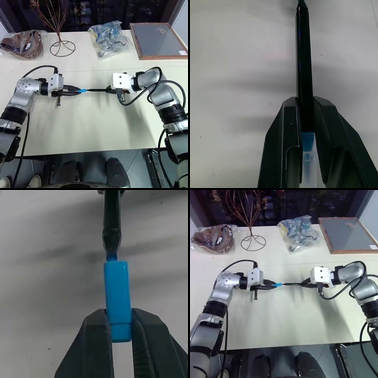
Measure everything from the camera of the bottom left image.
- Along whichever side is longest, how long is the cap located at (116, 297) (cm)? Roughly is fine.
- 3 cm
